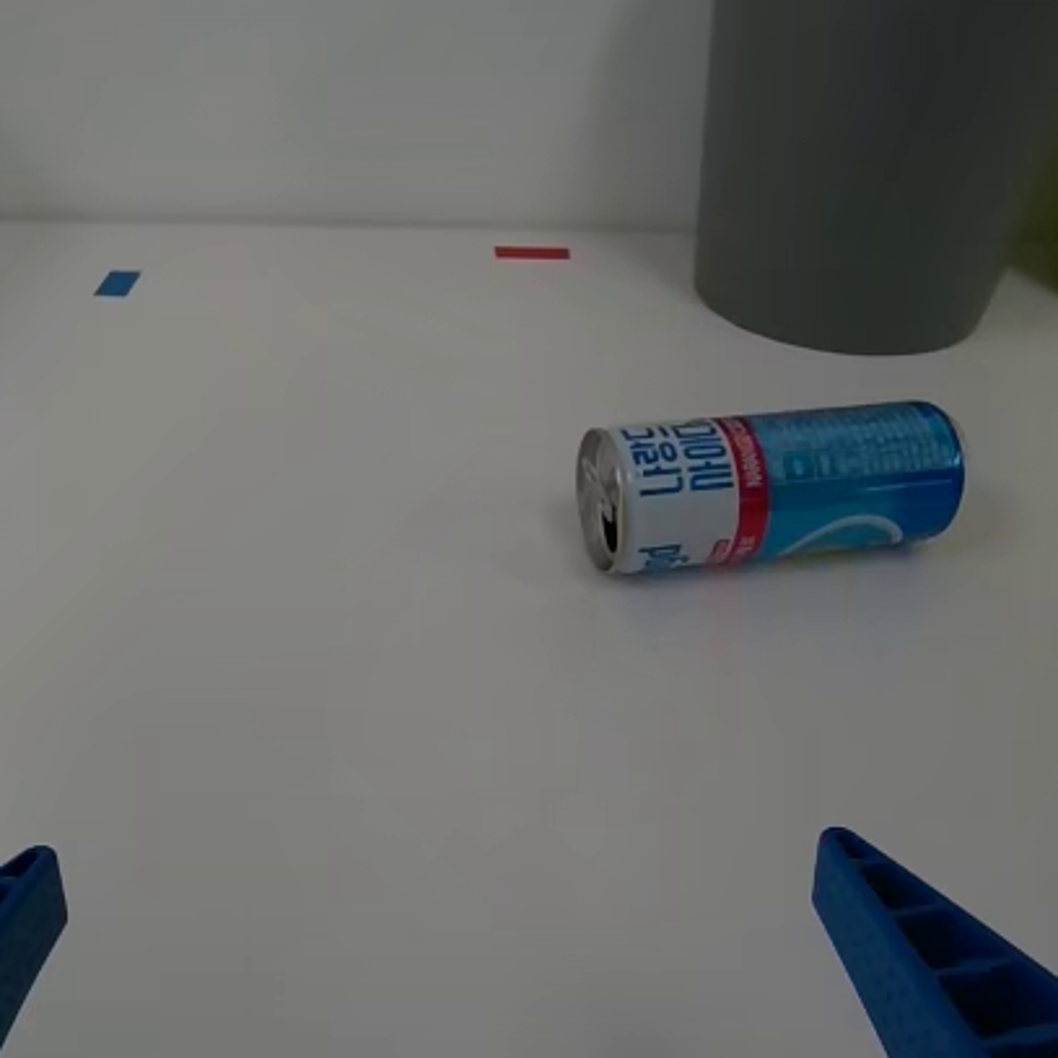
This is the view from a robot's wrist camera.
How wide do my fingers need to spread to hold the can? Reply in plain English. To fit around the can, the fingers should spread 5.3 centimetres.
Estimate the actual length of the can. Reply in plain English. At full length, the can measures close to 13.8 centimetres.
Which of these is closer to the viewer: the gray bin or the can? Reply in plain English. Measured from the camera, the closer of the gray bin and the can is the can.
